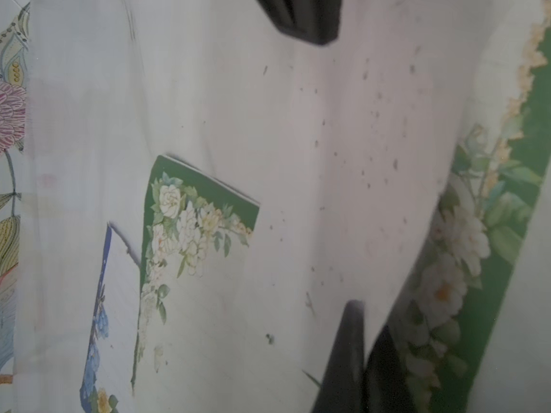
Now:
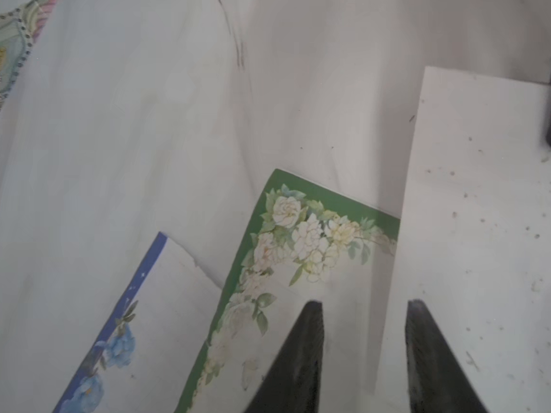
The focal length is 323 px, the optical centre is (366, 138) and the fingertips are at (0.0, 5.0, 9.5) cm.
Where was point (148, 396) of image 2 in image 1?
[120, 363]
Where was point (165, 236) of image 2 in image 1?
[111, 227]
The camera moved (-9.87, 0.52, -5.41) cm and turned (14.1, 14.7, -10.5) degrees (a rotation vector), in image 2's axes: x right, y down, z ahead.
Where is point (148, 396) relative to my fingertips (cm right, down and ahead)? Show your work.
In image 1: (120, 363)
Lens distortion: small
With the camera's turn undone = (120, 363) rotated by (-14.1, -14.7, 10.5) degrees = (-245, 539)
Parallax in x = -245 - 148 = -393 px
Pixels from centre = -245 - 366 = -611 px
Depth = (focal length × move right - pixels from centre × move ahead) / parallax = (323 × (-9.87) - (-611) × (-5.41)) / (-393) = (-3188.01 - 3305.51) / (-393) = -6493.52 / (-393) = 16.5 cm
Right of the camera ≈ -11.2 cm
Down from the camera ≈ 12.4 cm
Offset = (right, down, depth) - fingertips = (-11.2, 12.4, 16.5) - (0.0, 5.0, 9.5) = (-11.2, 7.4, 7.0) cm
If I closed now, would that point be between the fingertips? no
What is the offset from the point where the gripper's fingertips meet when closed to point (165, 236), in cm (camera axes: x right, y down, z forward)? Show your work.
In image 1: (111, 227)
Lens distortion: small
With the camera's turn undone = (111, 227) rotated by (-14.1, -14.7, 10.5) degrees = (-135, 286)
Parallax in x = -135 - 165 = -300 px
Pixels from centre = -135 - 366 = -501 px
Depth = (focal length × move right - pixels from centre × move ahead) / parallax = (323 × (-9.87) - (-501) × (-5.41)) / (-300) = (-3188.01 - 2710.41) / (-300) = -5898.42 / (-300) = 19.7 cm
Right of the camera ≈ -12.3 cm
Down from the camera ≈ 5.6 cm
Offset = (right, down, depth) - fingertips = (-12.3, 5.6, 19.7) - (0.0, 5.0, 9.5) = (-12.3, 0.6, 10.2) cm
If I closed now, would that point be between the fingertips? no
